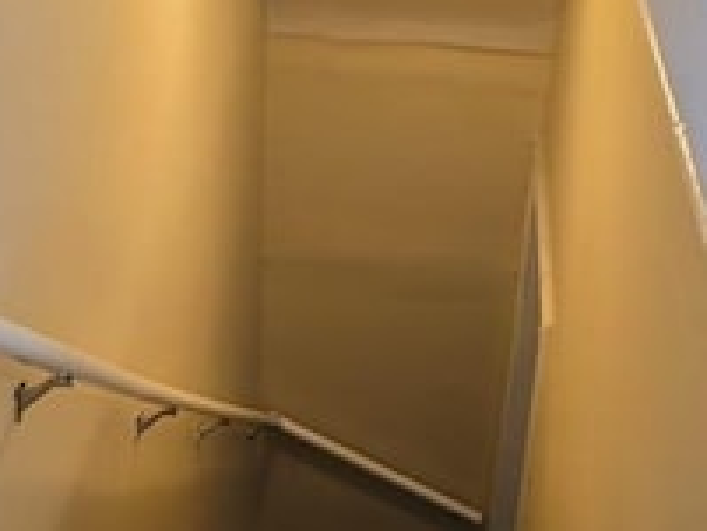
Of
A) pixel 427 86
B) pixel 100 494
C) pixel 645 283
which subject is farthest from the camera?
pixel 427 86

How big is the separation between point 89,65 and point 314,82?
97.9 inches

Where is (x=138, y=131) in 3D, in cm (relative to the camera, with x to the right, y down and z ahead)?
(-43, -27, 255)

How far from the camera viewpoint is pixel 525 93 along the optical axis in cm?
447

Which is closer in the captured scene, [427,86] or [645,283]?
[645,283]

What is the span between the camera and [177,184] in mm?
3030

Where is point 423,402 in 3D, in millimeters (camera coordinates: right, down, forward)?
(276, 554, 5137)

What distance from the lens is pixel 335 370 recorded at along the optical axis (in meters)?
5.12

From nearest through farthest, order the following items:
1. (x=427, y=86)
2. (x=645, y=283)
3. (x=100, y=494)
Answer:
(x=645, y=283) < (x=100, y=494) < (x=427, y=86)

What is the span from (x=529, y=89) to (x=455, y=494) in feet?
5.93

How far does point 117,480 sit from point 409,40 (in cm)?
234

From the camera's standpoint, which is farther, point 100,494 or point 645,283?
point 100,494

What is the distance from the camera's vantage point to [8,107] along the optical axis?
5.48 feet

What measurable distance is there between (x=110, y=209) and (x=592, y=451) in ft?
3.18

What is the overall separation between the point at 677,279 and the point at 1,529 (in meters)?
0.96

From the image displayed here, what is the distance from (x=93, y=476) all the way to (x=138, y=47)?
835 millimetres

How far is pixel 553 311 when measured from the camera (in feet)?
10.2

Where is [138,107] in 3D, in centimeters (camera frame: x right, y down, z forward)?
(-43, -31, 253)

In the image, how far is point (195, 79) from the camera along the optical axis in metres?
3.15

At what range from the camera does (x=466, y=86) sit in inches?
177

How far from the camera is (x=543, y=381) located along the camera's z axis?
325 centimetres

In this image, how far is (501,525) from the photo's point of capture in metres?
4.11
